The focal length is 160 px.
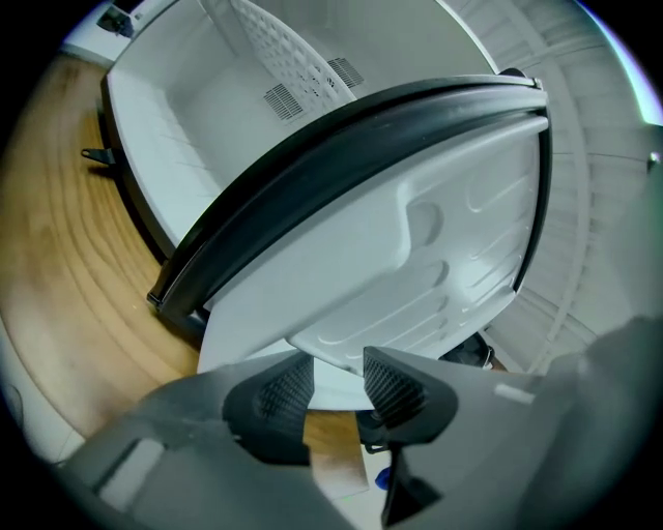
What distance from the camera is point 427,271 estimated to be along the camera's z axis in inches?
5.58

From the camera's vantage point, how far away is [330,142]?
62mm

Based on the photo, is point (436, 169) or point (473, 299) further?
point (473, 299)

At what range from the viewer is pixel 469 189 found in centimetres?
9.3

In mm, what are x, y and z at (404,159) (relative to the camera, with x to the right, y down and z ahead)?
(37, -60, 71)

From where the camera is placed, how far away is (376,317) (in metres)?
0.156

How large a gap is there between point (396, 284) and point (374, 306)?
0.031 meters

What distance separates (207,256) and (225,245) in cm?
1.5

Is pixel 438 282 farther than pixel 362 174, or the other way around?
pixel 438 282

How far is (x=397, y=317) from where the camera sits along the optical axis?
6.37 inches

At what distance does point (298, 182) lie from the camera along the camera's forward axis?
70 mm

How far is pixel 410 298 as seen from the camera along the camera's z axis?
0.153m

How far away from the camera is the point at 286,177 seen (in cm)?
6.7

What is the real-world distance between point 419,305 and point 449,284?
0.143 feet

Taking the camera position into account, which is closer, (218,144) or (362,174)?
(362,174)

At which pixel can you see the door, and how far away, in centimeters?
(414, 239), 12.4 centimeters

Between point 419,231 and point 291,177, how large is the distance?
0.103 metres

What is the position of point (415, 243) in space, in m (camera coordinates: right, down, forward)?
(0.068, -0.023, 0.126)
